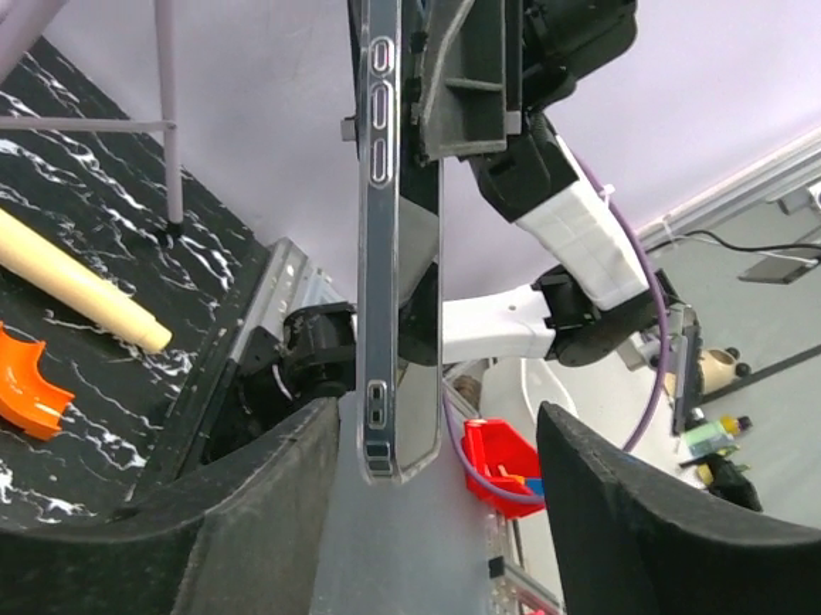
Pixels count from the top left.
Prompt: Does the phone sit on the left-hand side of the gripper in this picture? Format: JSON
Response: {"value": true}

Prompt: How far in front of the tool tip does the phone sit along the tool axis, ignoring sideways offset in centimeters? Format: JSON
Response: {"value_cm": 2.7}

